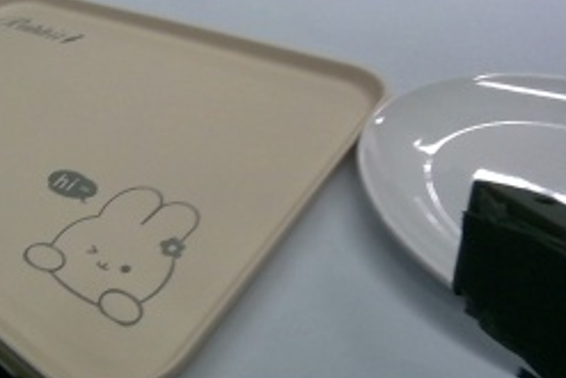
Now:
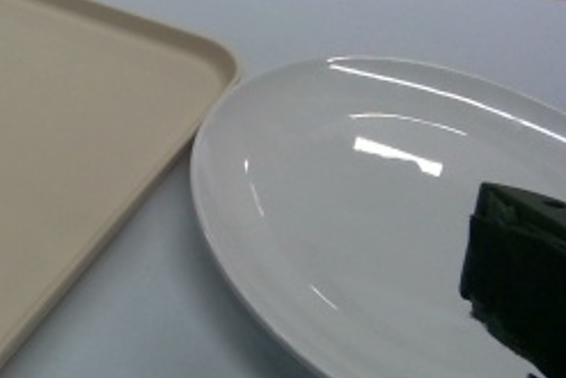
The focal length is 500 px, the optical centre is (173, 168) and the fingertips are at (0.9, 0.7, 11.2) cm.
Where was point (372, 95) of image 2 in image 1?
[517, 105]
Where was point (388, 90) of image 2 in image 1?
[533, 101]
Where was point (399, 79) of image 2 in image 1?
[544, 91]
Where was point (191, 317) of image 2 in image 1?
[372, 278]
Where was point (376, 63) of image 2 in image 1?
[521, 78]
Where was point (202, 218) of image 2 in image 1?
[374, 200]
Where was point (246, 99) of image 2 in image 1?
[398, 112]
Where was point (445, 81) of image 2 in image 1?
out of view
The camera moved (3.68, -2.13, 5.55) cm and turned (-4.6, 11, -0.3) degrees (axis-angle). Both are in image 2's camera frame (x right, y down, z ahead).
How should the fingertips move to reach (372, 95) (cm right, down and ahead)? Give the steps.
In image 1: (517, 105)
Lens distortion: small, but there's too little parallax to triangulate reliably
Depth by eye ~ 26.4 cm
Right of the camera = (x - centre x) * depth / focal length = (372 - 173) * 26.4 / 500 = 10.5 cm
Down from the camera = (y - centre y) * depth / focal length = (95 - 168) * 26.4 / 500 = -3.9 cm
From the fingertips = (right, down, depth) - fingertips = (10.5, -3.9, 26.4) - (0.9, 0.7, 11.2) = (9.6, -4.6, 15.2) cm
Between the fingers? no
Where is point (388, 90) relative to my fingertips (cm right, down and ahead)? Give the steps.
In image 1: (533, 101)
Lens distortion: small
Corrected for the turn = (533, 101) rotated by (4.6, -11, 0.3) degrees = (407, 70)
Disparity in y = 70 - 90 = -20 px
Pixels from centre = 70 - 168 = -98 px
Depth = (focal length * move down - pixels from centre * move ahead) / disparity = (500 * (-2.13) - (-98) * 5.55) / (-20) = (-1065 - (-543.9)) / (-20) = -521.1 / (-20) = 26.1 cm
Right of the camera = (x - centre x) * depth / focal length = (388 - 173) * 26.1 / 500 = 11.2 cm
Down from the camera = (y - centre y) * depth / focal length = (90 - 168) * 26.1 / 500 = -4.1 cm
From the fingertips = (right, down, depth) - fingertips = (11.2, -4.1, 26.1) - (0.9, 0.7, 11.2) = (10.3, -4.8, 14.9) cm
Between the fingers? no
